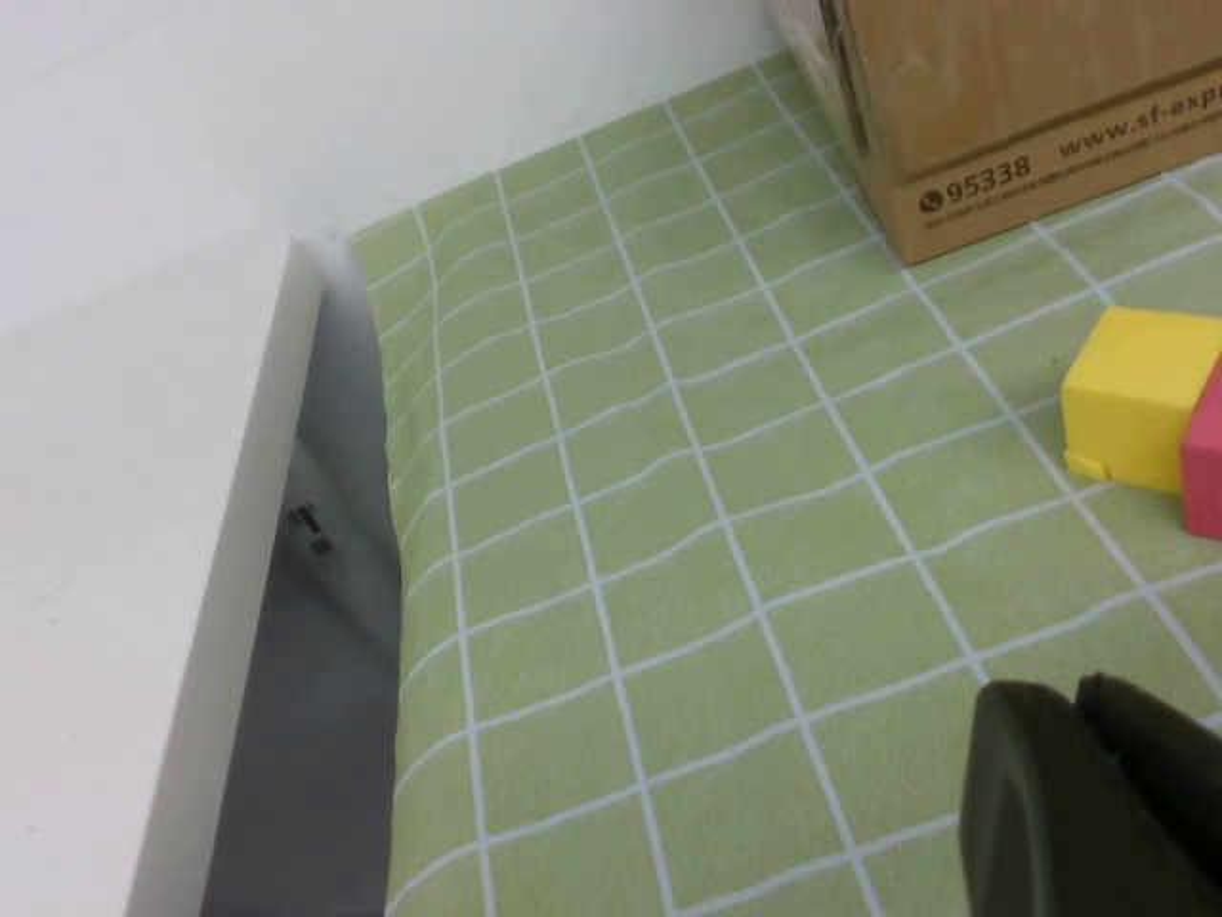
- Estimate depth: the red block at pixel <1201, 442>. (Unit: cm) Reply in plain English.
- Somewhere near 29.5 cm.
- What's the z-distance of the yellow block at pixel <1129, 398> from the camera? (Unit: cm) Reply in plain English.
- 31.5 cm from the camera.
